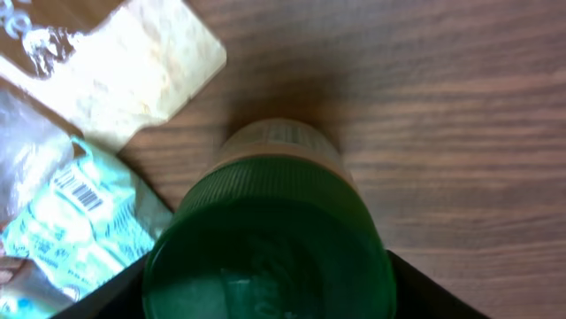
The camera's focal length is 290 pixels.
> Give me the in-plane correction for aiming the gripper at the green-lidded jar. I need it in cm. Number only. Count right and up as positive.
[-0.2, 2.5]
